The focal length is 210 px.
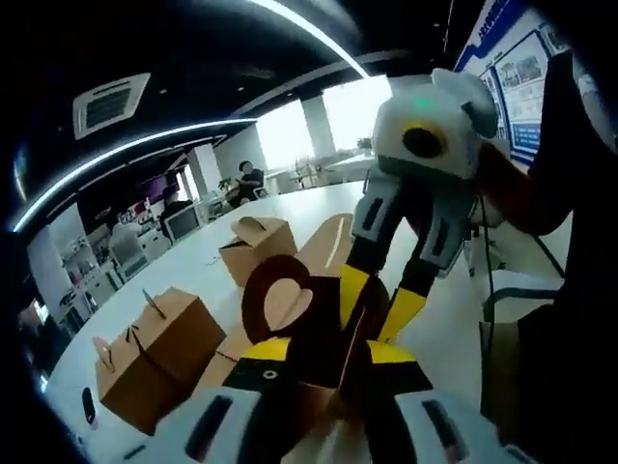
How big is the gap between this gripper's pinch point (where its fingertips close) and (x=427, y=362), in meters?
0.12

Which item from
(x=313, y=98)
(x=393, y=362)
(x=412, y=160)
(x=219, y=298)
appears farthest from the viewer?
(x=313, y=98)

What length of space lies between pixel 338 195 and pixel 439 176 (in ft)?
2.28

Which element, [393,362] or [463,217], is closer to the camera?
[393,362]

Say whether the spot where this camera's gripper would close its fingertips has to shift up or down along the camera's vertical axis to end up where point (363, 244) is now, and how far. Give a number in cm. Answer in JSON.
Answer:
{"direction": "up", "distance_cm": 5.4}

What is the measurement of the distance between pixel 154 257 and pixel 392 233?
289.7 centimetres

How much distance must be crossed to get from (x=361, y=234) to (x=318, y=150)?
4.78 metres

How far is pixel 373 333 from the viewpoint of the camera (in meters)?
0.13

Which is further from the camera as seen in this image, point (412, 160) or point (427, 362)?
point (427, 362)

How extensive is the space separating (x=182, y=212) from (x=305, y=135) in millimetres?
3430

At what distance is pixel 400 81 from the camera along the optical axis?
296.6cm

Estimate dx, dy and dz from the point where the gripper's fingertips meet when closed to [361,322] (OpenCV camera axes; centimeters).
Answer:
(2.8, 0.0, 0.8)

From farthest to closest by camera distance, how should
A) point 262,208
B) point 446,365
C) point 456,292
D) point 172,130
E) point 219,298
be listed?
1. point 172,130
2. point 262,208
3. point 219,298
4. point 456,292
5. point 446,365

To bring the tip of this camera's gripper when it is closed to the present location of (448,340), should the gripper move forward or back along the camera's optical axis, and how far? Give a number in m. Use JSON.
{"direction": "forward", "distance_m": 0.038}

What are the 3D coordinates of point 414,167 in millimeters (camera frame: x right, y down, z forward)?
(62, -55, 121)

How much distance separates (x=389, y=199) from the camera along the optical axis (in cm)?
14.3

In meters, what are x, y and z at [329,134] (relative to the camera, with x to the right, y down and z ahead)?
(0.126, -2.560, 4.078)

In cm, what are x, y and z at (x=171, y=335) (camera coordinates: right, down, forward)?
(-16.4, 9.3, 15.8)

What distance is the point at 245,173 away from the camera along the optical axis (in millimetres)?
3146

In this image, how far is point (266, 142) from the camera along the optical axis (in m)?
4.58

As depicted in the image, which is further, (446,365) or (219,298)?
(219,298)

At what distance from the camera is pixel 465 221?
0.12m

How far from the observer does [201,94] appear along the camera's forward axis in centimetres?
214.9

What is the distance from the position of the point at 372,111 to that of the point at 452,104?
15.020 feet

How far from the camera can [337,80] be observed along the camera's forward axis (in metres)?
3.30

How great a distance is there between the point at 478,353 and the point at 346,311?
145 millimetres

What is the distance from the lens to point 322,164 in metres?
4.36
